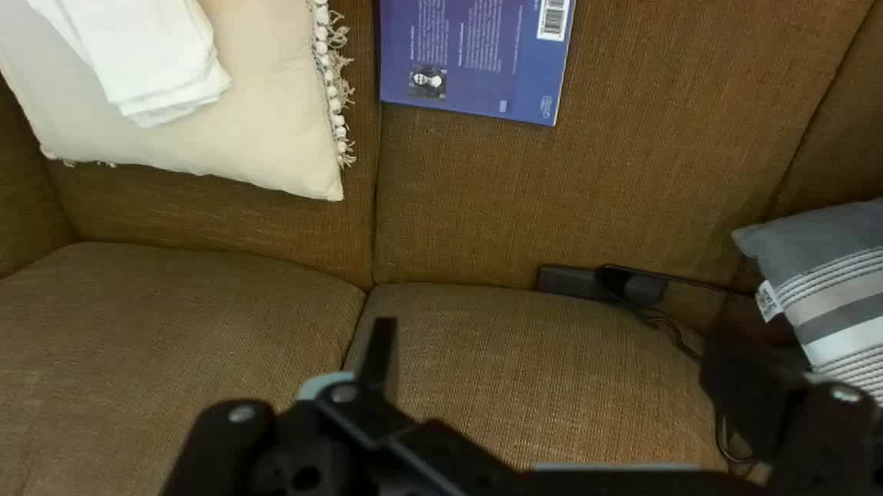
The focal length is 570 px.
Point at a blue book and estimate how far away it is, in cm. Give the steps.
Location: (476, 62)
Edge pixels: (379, 63), (566, 63)
Apparent size = 566 - 379 = 187 px
Actual size ≈ 23.3 cm
Depth = focal length · actual size / apparent size = 570 · 23.3 / 187 = 71.0 cm
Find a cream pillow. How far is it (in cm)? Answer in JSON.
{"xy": [275, 116], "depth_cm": 65.9}
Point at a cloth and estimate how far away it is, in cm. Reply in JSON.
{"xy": [153, 65], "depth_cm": 56.7}
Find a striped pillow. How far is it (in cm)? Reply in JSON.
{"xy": [862, 288], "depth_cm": 59.0}
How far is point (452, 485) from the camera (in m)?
0.08
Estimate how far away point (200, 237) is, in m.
0.92
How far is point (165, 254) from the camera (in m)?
0.92
